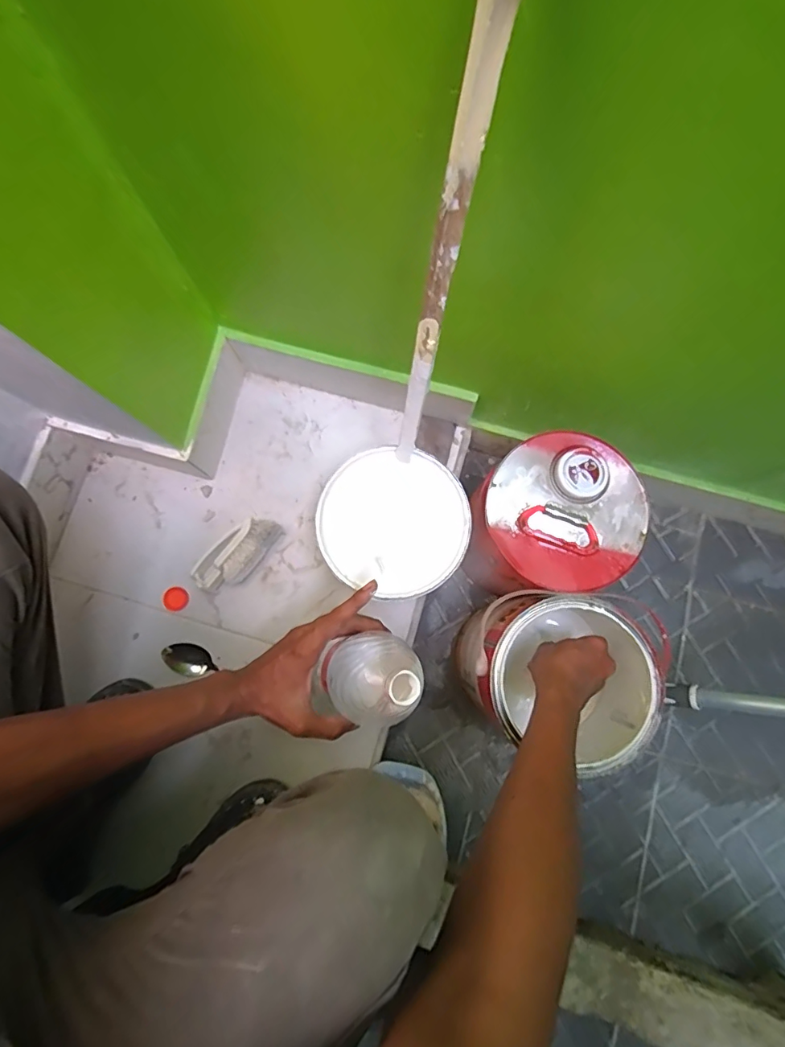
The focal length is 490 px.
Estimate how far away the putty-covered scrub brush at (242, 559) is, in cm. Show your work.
Edge pixels: (202, 590), (272, 521)
Physical size across the view ≈ 12.9 cm
Size in pixels = √((272 − 202)² + (590 − 521)²) = 98 px
Distance = focal length × physical size ÷ size in pixels = 490 × 12.9 ÷ 98 = 64.5 cm
